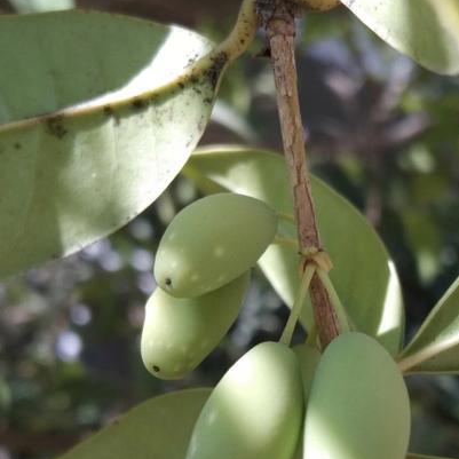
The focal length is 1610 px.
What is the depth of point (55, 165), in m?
0.18
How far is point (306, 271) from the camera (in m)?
0.17
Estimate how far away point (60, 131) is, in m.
0.18
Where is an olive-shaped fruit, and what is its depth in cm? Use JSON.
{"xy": [354, 435], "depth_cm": 15.0}
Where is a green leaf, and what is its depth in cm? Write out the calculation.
Position in the image: (338, 236)
Opposite edges: (200, 149), (402, 321)
Apparent size = √((402 - 200)² + (321 - 149)²) = 265 px
Real size ≈ 3.4 cm
Depth = focal length · real size / apparent size = 1610 · 3.4 / 265 = 20.7 cm
